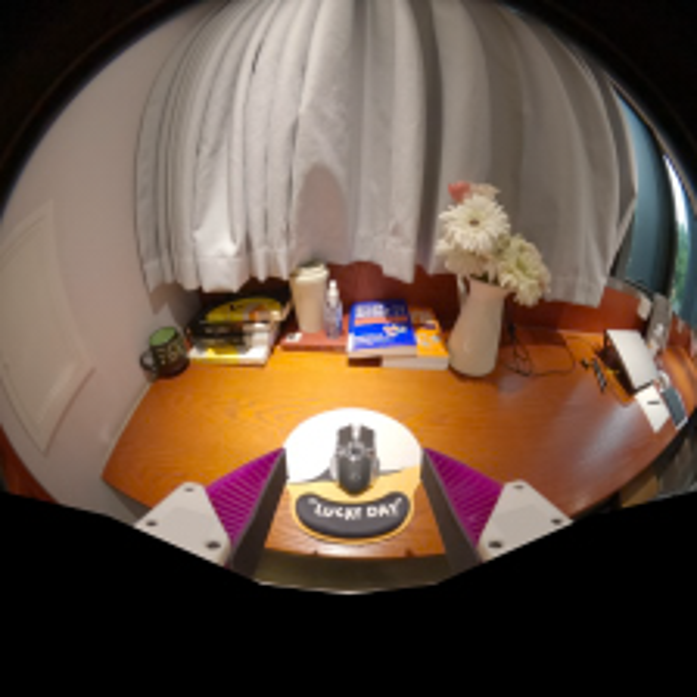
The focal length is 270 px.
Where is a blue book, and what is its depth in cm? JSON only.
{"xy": [374, 328], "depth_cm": 62.3}
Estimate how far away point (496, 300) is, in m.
0.477
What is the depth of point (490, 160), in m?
0.417
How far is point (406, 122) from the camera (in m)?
0.354
